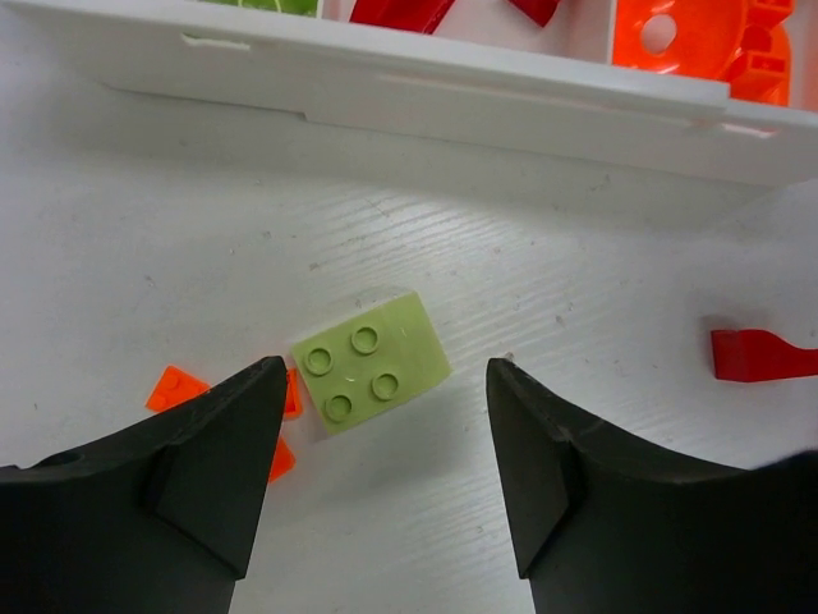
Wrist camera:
- is it lined up with the green block located at (378,358) within 2 cm or not
- yes
- how far do the fingers have to go forward to get to the green block located at (378,358)
[centimetres] A rough figure will do.
- 1 cm ahead.
